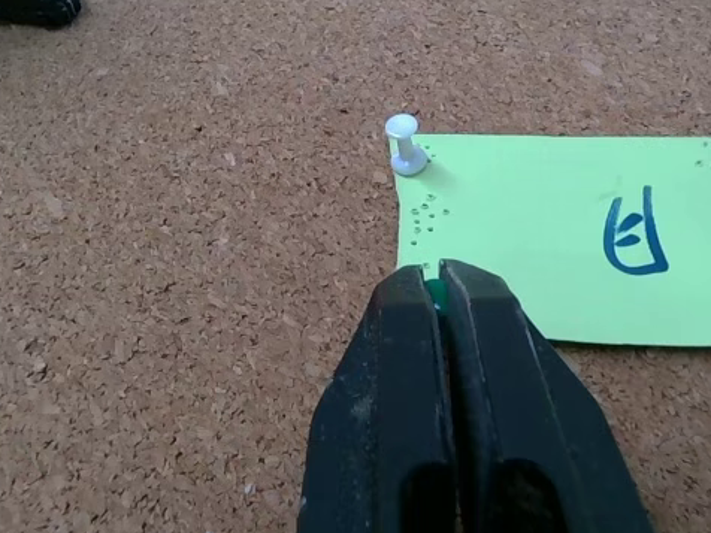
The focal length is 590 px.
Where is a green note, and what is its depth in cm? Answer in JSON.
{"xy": [628, 242], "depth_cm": 11.9}
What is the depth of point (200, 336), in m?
0.113
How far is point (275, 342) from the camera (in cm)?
11.1
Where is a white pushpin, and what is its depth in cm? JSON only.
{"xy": [408, 161], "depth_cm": 13.0}
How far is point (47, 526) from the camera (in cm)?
9.5
